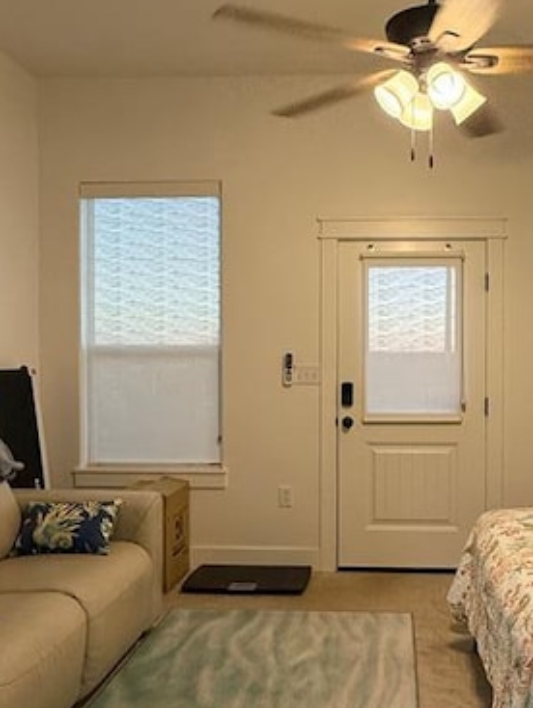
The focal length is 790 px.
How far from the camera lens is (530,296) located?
14.5 feet

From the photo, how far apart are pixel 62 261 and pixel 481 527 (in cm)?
297

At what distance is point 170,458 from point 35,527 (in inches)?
55.5

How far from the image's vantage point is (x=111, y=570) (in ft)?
10.6

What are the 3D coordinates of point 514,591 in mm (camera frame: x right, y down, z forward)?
(761, 728, 2319)

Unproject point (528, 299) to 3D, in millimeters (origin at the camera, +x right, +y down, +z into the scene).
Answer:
(1527, -312, 4434)

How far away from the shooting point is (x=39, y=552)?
3464 millimetres

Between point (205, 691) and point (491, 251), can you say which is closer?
point (205, 691)

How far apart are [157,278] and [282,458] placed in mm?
1310

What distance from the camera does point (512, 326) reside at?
4.45 metres

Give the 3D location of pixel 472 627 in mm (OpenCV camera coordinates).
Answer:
(815, 1085, 3012)

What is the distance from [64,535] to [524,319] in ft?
8.92

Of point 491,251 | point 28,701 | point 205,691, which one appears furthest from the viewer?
point 491,251

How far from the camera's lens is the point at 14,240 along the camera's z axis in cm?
465

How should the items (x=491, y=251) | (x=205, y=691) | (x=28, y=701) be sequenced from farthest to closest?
1. (x=491, y=251)
2. (x=205, y=691)
3. (x=28, y=701)

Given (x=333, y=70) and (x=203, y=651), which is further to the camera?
(x=333, y=70)

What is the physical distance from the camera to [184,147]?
4765 mm

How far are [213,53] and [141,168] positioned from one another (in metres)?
0.83

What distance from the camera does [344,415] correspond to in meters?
4.63

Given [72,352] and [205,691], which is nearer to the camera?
[205,691]

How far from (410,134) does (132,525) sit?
105 inches

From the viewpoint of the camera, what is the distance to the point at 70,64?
4.66m

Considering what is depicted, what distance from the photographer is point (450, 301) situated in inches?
179
